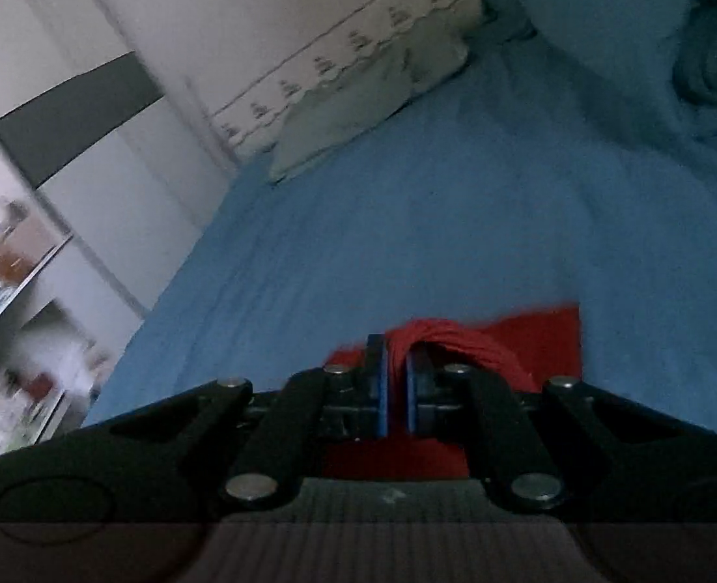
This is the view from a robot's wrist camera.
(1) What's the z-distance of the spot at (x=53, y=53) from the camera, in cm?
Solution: 126.2 centimetres
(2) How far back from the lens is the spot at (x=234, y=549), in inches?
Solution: 1.9 inches
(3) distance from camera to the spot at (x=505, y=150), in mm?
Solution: 714 millimetres
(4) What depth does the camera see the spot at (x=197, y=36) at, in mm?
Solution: 1554 millimetres
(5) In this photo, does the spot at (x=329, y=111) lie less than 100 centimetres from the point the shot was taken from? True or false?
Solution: False
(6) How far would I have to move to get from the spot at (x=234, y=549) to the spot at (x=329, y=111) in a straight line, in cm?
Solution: 136.8 centimetres
